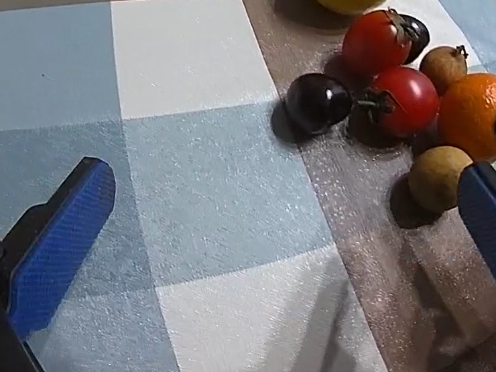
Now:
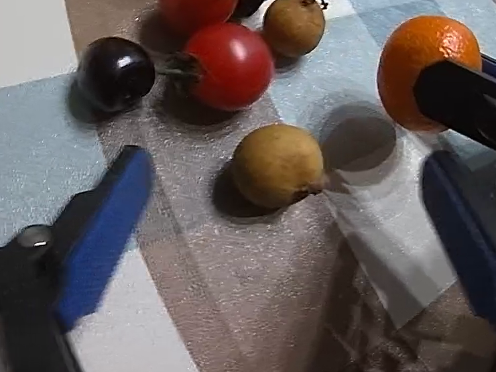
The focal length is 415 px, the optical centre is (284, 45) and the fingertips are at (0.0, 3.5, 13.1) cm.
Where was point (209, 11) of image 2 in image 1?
[393, 56]
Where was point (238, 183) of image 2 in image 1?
[415, 193]
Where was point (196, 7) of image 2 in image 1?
[381, 53]
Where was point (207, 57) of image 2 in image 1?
[395, 92]
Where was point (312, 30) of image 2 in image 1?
[459, 76]
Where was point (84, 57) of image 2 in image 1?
[293, 88]
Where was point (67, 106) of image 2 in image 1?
[270, 127]
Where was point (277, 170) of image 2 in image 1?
[451, 181]
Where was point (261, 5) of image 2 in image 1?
[420, 53]
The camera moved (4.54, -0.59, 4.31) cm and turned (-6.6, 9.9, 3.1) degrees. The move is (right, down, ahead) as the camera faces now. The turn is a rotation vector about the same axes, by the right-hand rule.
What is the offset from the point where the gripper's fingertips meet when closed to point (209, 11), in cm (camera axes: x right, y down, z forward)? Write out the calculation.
In image 1: (393, 56)
Lens distortion: small
Without the rotation = (393, 56) rotated by (6.6, -9.9, -3.1) degrees = (318, 5)
Parallax in x = 318 - 209 = 109 px
Pixels from centre = 318 - 284 = 34 px
Depth = (focal length · move right - pixels from centre · move ahead) / parallax = (415 · 4.54 - 34 · 4.31) / 109 = (1884.1 - 146.54) / 109 = 1737.56 / 109 = 15.9 cm
Right of the camera = (x - centre x) · depth / focal length = (209 - 284) · 15.9 / 415 = -2.9 cm
Down from the camera = (y - centre y) · depth / focal length = (11 - 45) · 15.9 / 415 = -1.3 cm
From the fingertips = (right, down, depth) - fingertips = (-2.9, -1.3, 15.9) - (0.0, 3.5, 13.1) = (-2.9, -4.8, 2.8) cm
Is that point where the fingertips would close? no
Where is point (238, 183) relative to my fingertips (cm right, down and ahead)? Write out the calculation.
In image 1: (415, 193)
Lens distortion: too large to triangulate
Depth by eye ≈ 13.6 cm
Right of the camera ≈ -1.6 cm
Down from the camera ≈ 4.7 cm
From the fingertips = (right, down, depth) - fingertips = (-1.6, 4.7, 13.6) - (0.0, 3.5, 13.1) = (-1.6, 1.2, 0.5) cm
Is that point where the fingertips would close? maybe
